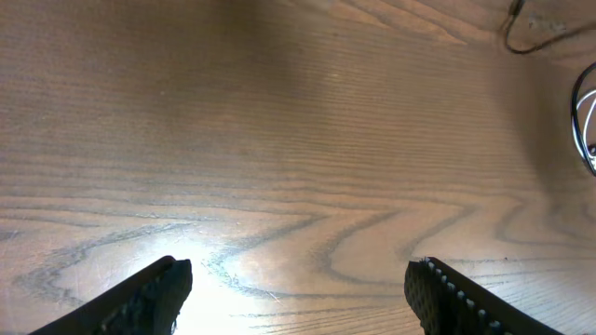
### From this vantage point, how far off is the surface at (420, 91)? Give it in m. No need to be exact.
approx. 0.31 metres

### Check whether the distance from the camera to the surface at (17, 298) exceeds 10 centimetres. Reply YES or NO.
YES

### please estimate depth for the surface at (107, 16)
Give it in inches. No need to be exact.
approx. 8 inches

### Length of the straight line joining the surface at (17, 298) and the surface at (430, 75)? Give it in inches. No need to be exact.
approx. 15 inches

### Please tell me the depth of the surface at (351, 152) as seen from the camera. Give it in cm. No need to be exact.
approx. 28 centimetres

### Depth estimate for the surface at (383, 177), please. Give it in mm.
approx. 298 millimetres

